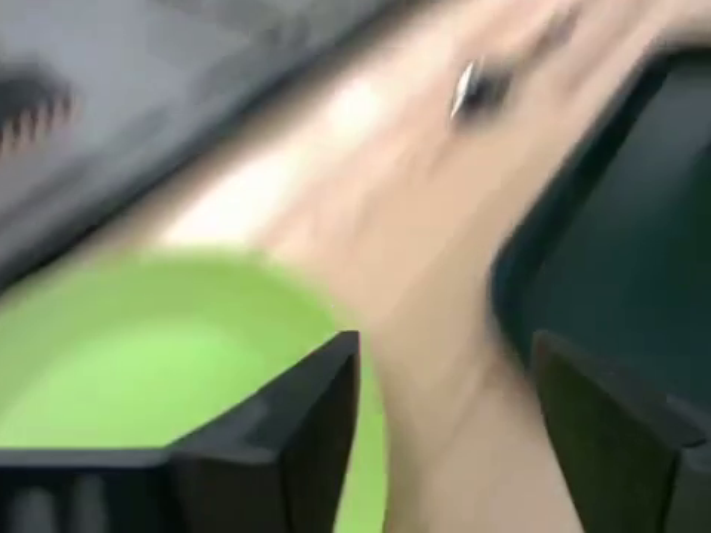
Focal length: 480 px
Along the direction of approach, how far does the tray @ (673, 296) lie ahead of the tips (centimetres)? Return JSON. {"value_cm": 14.1}
The tray @ (673, 296) is on the left or the right of the end effector? Return JSON. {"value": "right"}
